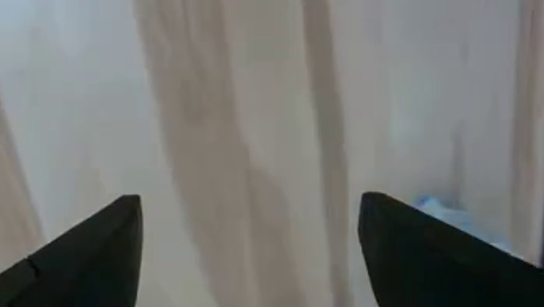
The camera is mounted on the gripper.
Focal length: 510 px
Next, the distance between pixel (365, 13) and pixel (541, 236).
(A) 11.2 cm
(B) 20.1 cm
(B) 20.1 cm
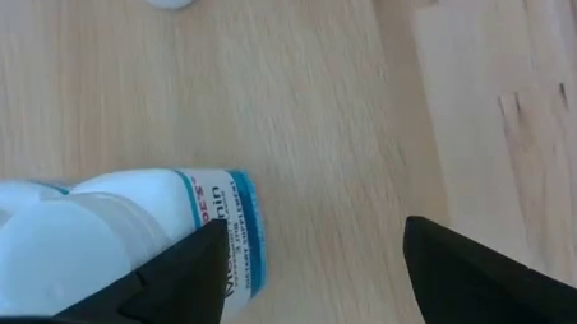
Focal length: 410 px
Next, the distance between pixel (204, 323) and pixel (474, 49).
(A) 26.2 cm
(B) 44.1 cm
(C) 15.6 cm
(A) 26.2 cm
